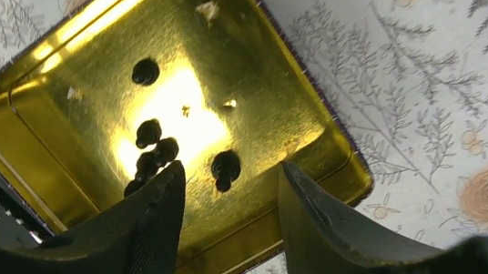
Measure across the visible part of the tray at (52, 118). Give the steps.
True size ≈ 17.2 cm
Edge pixels: (76, 15), (255, 263)
Size in the image = √((255 − 76)² + (263 − 15)²) = 306 px
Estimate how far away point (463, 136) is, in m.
0.260
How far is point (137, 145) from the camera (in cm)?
26.2
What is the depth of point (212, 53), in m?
0.246
